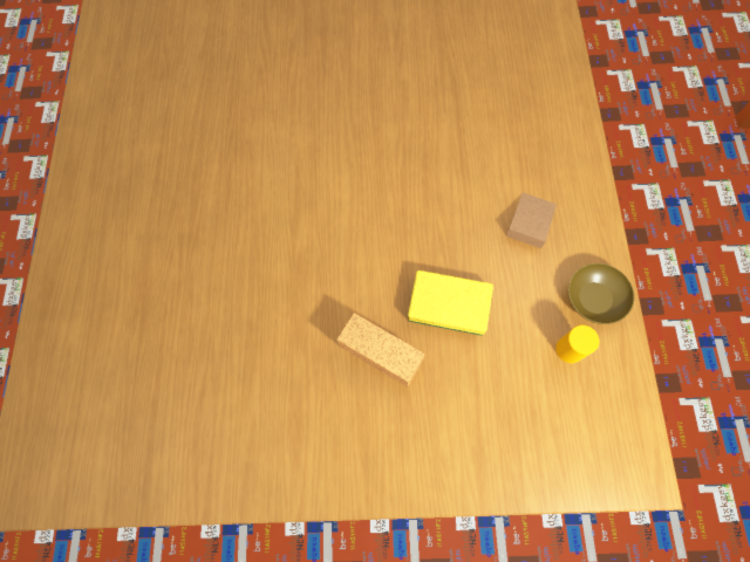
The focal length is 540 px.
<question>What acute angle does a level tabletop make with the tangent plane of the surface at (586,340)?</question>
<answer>0°</answer>
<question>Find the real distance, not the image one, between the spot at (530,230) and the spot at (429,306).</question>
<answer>190mm</answer>
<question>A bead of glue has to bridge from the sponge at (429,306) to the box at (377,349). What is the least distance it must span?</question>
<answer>38mm</answer>
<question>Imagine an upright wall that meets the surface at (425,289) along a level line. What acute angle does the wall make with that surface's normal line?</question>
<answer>0°</answer>
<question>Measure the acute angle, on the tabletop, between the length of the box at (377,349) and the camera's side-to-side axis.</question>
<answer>31°</answer>
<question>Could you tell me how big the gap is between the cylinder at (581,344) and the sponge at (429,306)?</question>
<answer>99mm</answer>
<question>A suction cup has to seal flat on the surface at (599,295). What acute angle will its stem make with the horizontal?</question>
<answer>90°</answer>
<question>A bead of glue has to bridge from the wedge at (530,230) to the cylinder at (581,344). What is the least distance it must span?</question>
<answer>135mm</answer>
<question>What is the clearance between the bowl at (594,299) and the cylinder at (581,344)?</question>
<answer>23mm</answer>
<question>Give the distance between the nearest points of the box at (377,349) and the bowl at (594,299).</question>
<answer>217mm</answer>
